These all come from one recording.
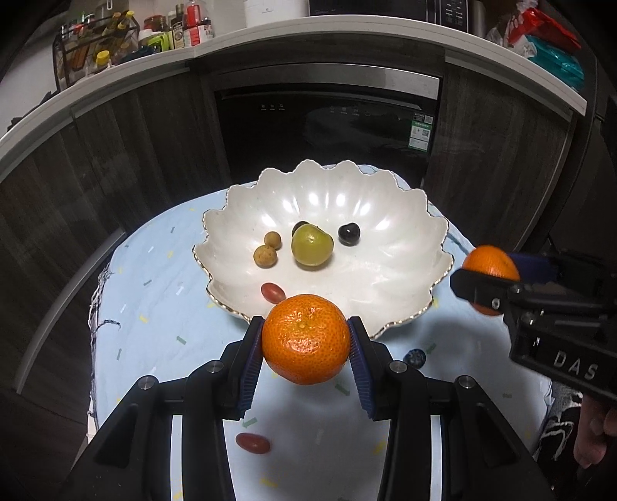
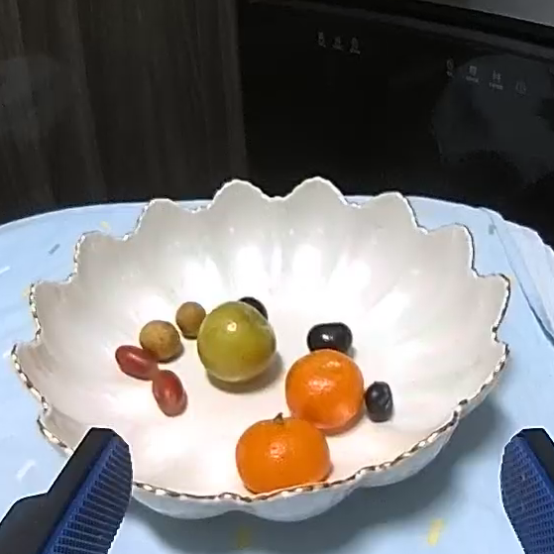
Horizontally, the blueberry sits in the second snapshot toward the right.
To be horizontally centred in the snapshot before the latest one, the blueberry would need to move left.
